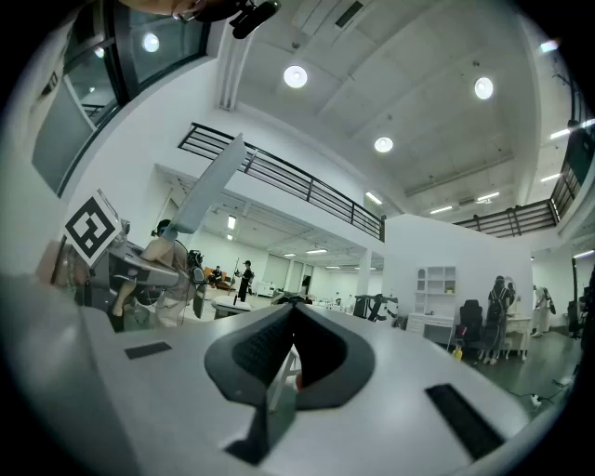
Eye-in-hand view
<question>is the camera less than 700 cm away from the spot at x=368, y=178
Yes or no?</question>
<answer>yes</answer>
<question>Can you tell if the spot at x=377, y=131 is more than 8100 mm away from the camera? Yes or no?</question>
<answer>no</answer>
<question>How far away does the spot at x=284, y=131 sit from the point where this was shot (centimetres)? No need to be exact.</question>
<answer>About 363 cm.</answer>
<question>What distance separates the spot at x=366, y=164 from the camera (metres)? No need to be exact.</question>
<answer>4.62 m, roughly.</answer>
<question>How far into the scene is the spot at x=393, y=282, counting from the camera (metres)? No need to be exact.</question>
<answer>Maybe 3.37 m.</answer>
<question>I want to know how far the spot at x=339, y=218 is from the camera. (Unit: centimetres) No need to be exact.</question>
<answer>The camera is 345 cm from the spot at x=339, y=218.</answer>
